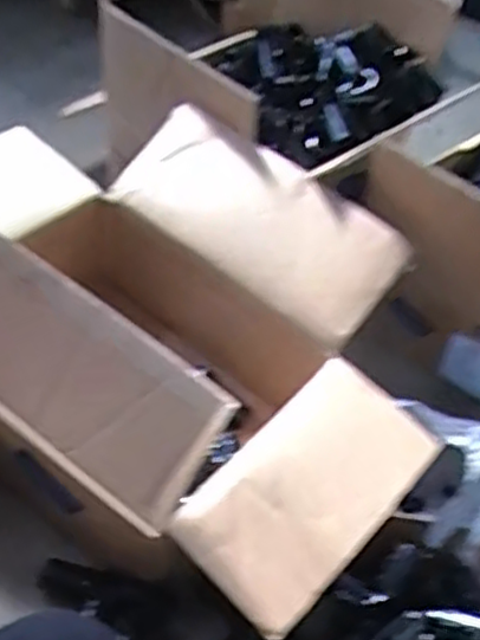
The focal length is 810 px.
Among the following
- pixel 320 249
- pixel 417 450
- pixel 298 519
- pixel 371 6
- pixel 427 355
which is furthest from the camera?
pixel 371 6

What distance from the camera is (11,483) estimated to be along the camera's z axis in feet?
2.69

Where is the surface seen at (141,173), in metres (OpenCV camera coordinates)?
(-0.107, -0.156, 0.900)

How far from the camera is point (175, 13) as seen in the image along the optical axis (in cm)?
149.4

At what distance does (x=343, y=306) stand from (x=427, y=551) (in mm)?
255

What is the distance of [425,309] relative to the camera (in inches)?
36.75

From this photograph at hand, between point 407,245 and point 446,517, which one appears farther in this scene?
point 407,245

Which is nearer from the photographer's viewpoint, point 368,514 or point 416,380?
point 368,514

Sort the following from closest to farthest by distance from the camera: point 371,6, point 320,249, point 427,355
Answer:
point 320,249
point 427,355
point 371,6

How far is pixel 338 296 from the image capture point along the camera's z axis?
833mm

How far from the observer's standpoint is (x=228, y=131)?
932mm

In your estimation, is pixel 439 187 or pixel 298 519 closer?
pixel 298 519

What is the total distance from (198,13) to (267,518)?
108.4cm

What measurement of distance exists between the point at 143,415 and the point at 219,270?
22.4 cm

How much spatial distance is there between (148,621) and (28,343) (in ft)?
0.92

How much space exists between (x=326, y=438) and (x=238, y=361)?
177 millimetres

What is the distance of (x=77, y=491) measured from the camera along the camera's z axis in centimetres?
70.0

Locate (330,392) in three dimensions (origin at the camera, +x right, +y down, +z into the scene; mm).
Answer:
(86, 70, 786)

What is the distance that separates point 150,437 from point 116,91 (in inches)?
24.14

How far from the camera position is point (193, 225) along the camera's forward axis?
0.88 meters

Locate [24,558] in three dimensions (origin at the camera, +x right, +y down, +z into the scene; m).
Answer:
(-0.209, 0.231, 0.754)

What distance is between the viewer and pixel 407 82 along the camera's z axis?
105.8cm

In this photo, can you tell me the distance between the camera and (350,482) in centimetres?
72.9
